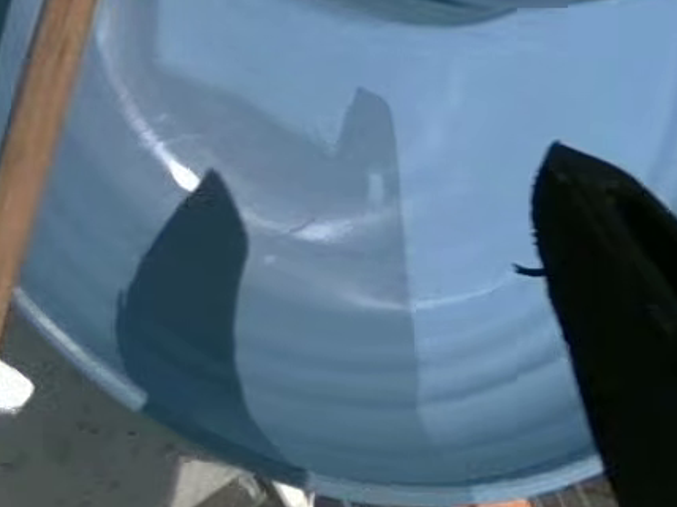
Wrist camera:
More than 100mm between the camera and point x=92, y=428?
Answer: Yes
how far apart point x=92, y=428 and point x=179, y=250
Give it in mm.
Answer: About 36mm, straight-line.
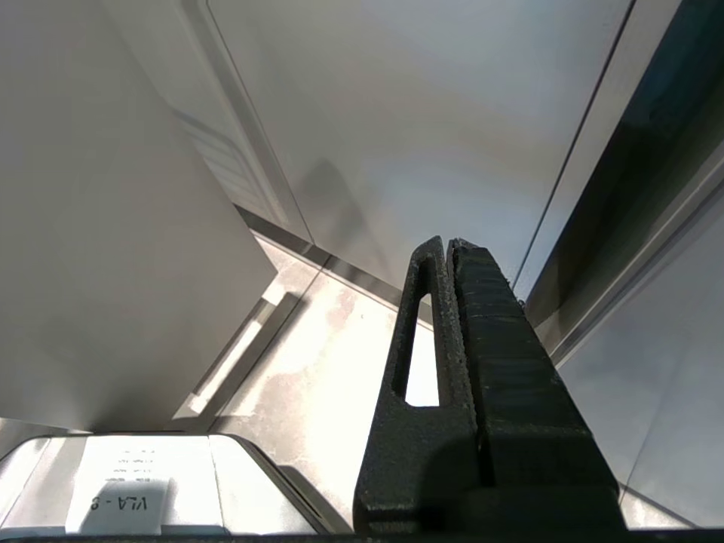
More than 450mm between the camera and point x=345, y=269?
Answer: Yes
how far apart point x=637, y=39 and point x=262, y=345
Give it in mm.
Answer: About 757mm, straight-line.
